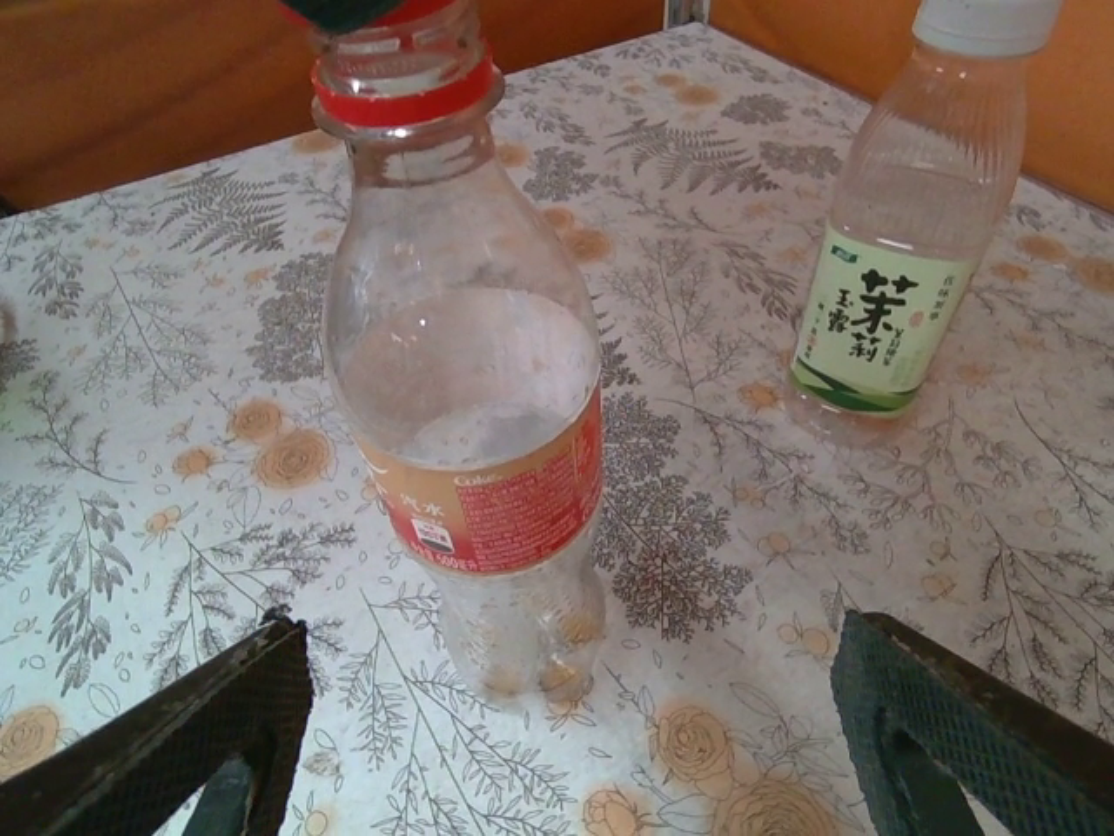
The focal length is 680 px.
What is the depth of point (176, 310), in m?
0.449
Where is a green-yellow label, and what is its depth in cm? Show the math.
Location: (879, 309)
Endpoints: (806, 307), (938, 343)
Apparent size = √((938 − 806)² + (343 − 307)²) = 137 px
Actual size ≈ 5.5 cm
Distance = focal length × actual size ÷ apparent size = 680 × 5.5 ÷ 137 = 27.3 cm
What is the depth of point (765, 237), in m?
0.465
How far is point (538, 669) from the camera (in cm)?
27.6
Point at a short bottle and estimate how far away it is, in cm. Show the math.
Location: (926, 183)
Endpoints: (840, 176), (989, 240)
Apparent size = √((989 − 840)² + (240 − 176)²) = 162 px
Actual size ≈ 5.9 cm
Distance = focal length × actual size ÷ apparent size = 680 × 5.9 ÷ 162 = 24.8 cm
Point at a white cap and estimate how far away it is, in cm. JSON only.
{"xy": [968, 26], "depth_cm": 20.8}
